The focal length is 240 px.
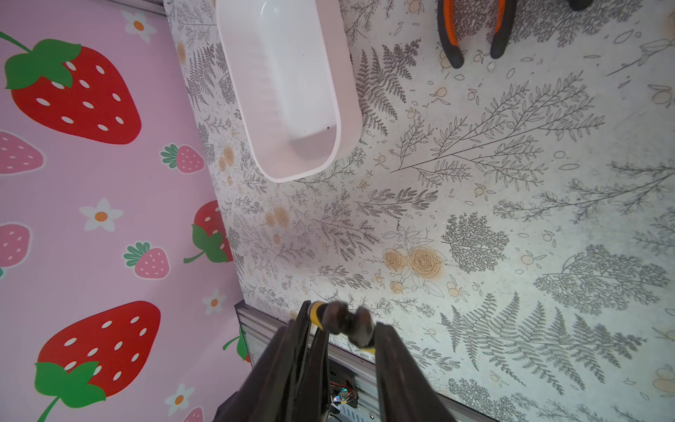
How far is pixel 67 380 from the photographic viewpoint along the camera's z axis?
1.472 ft

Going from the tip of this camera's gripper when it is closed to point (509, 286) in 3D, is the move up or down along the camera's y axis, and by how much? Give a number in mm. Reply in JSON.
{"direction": "down", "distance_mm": 24}

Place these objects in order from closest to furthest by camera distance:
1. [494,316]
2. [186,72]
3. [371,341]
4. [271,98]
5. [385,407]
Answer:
[385,407] < [371,341] < [494,316] < [271,98] < [186,72]

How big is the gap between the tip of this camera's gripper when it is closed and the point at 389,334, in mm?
28

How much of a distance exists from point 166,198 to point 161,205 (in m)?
0.019

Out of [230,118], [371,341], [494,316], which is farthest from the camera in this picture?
[230,118]

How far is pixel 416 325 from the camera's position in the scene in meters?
0.321

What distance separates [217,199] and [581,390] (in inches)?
26.52

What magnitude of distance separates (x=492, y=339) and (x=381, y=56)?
1.042 feet

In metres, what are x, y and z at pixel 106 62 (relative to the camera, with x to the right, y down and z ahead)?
(-0.478, -0.284, 0.498)

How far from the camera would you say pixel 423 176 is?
26.5 centimetres

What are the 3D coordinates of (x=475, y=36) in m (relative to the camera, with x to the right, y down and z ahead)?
(0.125, -0.139, 0.206)

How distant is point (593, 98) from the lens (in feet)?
0.568

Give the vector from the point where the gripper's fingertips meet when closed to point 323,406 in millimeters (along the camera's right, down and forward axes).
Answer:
(-5, 43, 23)

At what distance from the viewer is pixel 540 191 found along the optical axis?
205 mm

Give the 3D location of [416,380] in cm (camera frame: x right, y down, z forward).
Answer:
(2.1, 4.1, 6.0)

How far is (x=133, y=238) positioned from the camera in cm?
52.7

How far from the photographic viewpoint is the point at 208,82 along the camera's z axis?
0.496 metres

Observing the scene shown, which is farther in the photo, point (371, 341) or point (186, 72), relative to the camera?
point (186, 72)

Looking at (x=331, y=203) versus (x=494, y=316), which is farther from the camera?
(x=331, y=203)

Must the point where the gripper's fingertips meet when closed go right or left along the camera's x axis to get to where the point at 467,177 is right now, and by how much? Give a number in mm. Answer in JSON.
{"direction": "right", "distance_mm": 135}

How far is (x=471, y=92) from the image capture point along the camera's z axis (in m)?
0.218

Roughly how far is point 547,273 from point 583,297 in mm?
29

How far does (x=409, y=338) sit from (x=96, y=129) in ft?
2.275

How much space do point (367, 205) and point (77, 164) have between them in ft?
1.883

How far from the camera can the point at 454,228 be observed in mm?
258

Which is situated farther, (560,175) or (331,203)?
(331,203)
